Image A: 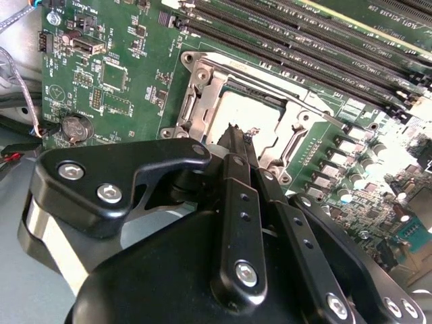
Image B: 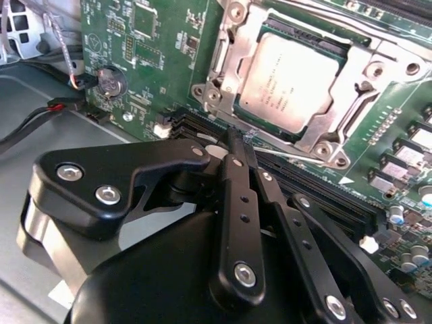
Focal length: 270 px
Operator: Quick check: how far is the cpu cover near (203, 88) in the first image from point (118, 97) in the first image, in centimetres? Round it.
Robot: About 6 cm, straight-line.
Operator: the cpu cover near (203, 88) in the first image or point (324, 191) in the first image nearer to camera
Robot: The cpu cover near (203, 88) in the first image is nearer the lens.
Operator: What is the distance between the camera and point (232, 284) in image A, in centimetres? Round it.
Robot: Roughly 6 cm from the viewpoint.
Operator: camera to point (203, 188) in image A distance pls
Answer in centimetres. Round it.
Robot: The depth is 11 cm.
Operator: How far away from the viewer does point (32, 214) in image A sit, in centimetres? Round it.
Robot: Around 7 cm.
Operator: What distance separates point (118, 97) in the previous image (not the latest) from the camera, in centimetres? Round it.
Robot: Approximately 19 cm.
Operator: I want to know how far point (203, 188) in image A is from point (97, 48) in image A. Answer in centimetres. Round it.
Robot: Best guess: 12 cm.
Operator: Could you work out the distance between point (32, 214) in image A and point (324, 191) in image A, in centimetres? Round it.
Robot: That's roughly 18 cm.
